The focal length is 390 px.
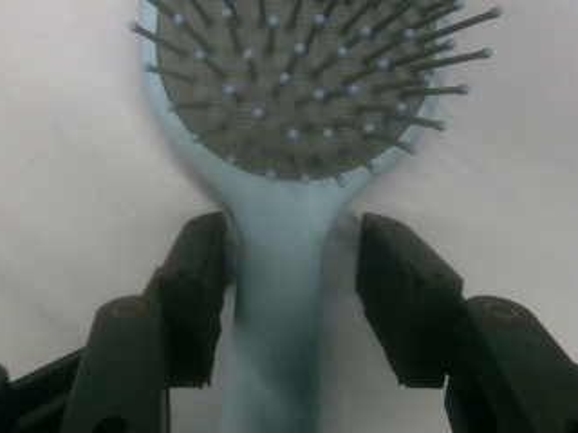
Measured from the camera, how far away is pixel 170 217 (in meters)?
0.103

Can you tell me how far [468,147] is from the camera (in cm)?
10.9

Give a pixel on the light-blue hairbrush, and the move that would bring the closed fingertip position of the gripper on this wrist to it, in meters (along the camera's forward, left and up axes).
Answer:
[273, 271], offset (-0.029, 0.003, -0.003)

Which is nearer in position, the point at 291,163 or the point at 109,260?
the point at 291,163

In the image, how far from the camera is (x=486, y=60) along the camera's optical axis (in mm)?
107

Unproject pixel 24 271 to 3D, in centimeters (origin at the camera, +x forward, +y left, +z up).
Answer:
(10.0, 7.2, -1.5)

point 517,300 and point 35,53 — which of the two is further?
point 517,300

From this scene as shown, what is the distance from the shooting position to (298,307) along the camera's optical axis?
0.279 ft

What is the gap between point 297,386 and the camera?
3.40 inches

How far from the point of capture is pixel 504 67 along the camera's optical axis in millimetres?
108

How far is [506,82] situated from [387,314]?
7.2 centimetres

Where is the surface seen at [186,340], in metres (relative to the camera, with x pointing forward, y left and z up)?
(0.066, 0.017, -0.021)

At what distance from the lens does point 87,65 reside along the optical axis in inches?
3.79

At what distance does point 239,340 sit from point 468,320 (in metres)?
0.045

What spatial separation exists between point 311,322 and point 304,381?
0.014m

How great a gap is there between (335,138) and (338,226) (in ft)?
0.107

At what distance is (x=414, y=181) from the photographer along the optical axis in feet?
0.355
